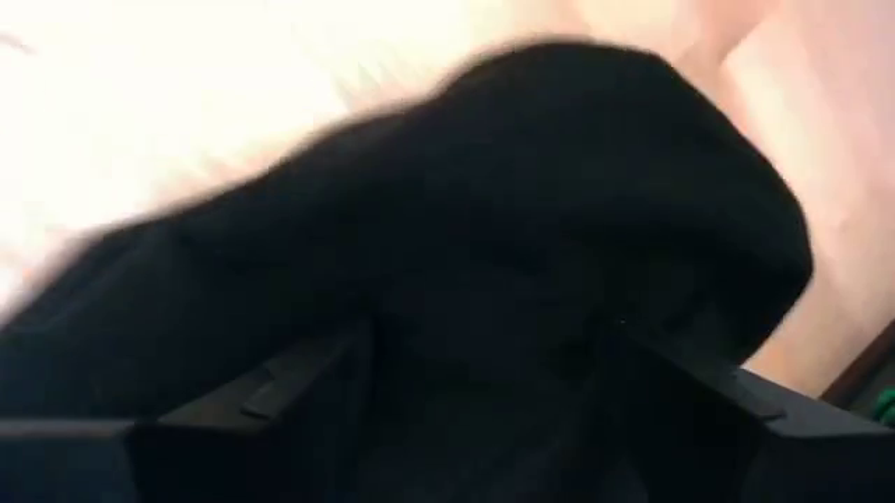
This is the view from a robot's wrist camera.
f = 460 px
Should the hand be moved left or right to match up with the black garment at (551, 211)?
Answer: right
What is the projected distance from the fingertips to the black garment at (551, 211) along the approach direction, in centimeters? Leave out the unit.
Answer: 5.0
